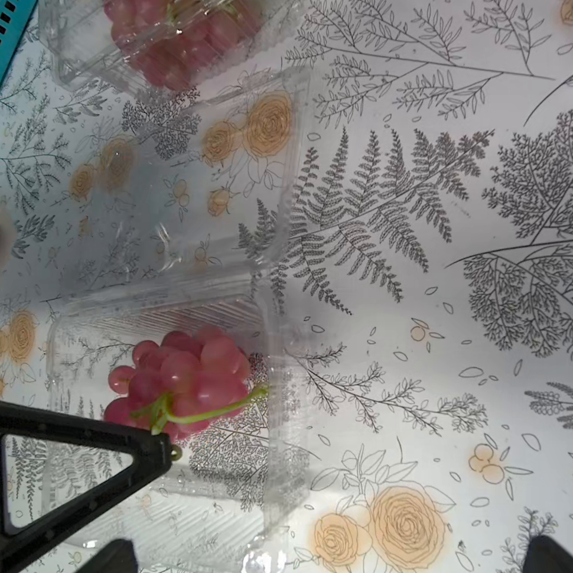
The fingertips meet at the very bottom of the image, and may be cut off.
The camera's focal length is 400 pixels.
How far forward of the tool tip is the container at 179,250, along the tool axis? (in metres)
~0.215 m
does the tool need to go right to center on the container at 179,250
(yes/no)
no
